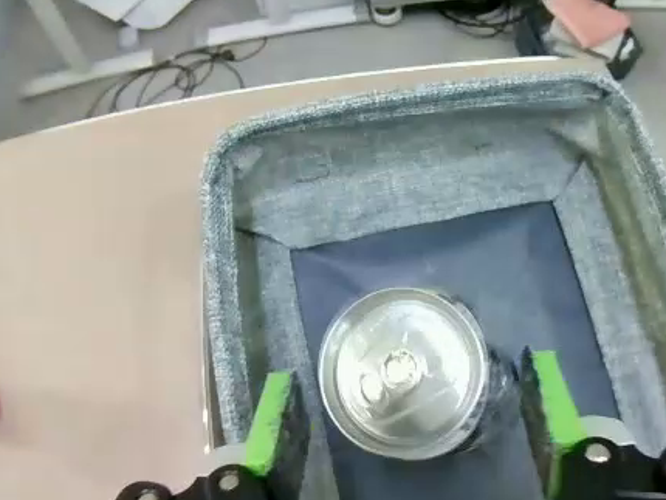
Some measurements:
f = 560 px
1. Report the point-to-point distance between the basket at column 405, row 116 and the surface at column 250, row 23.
around 140.9 centimeters
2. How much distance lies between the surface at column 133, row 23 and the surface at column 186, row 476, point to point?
around 160.4 centimeters
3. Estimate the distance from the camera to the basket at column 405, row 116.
around 28.1 centimeters
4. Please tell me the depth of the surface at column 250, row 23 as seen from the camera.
around 153.2 centimeters
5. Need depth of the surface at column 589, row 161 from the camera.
around 30.7 centimeters
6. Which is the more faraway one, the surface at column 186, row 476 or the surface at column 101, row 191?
the surface at column 101, row 191
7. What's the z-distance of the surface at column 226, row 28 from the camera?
around 153.7 centimeters
